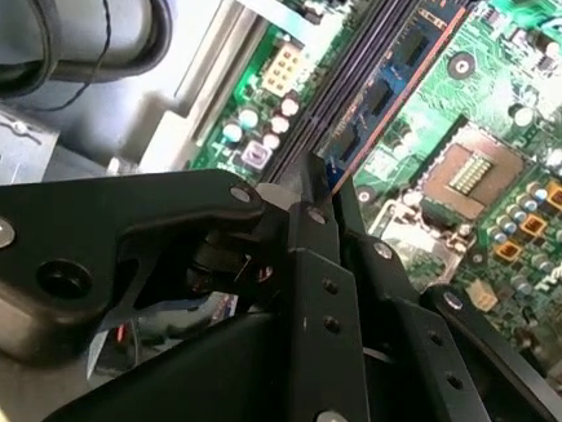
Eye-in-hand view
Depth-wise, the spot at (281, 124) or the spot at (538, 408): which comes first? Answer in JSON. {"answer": "spot at (538, 408)"}
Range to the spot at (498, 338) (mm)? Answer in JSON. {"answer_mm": 110}
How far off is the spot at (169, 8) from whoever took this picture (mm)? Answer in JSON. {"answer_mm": 216}
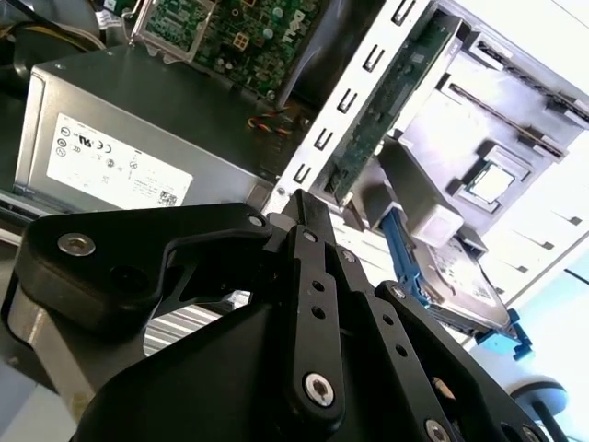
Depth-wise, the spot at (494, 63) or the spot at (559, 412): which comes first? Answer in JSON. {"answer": "spot at (494, 63)"}
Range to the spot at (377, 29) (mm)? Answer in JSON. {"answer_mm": 160}
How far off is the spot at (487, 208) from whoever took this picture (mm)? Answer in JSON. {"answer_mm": 384}
